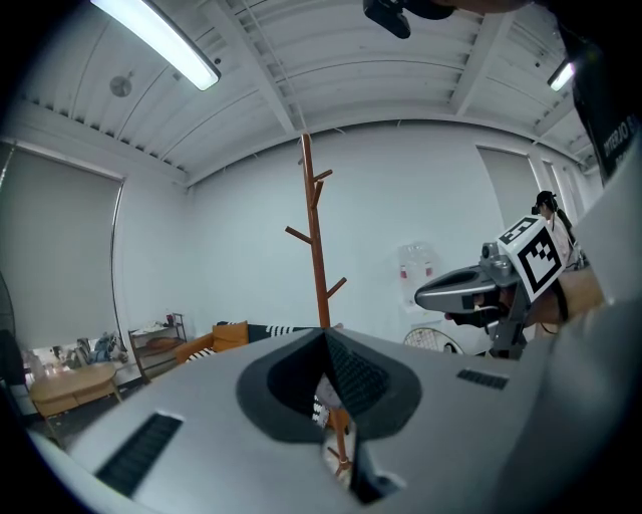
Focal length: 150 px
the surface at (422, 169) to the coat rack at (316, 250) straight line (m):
1.59
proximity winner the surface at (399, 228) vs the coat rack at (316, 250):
coat rack at (316, 250)
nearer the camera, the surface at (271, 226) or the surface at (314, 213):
surface at (314, 213)
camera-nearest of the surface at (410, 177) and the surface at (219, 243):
surface at (410, 177)
